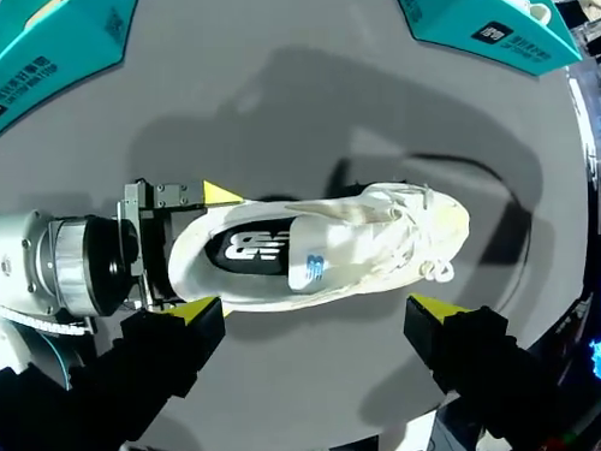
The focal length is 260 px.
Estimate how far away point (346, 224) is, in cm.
18.7
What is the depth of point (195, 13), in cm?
23.2
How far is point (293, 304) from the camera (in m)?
0.175
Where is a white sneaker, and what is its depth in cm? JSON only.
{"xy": [269, 256], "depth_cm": 22.2}
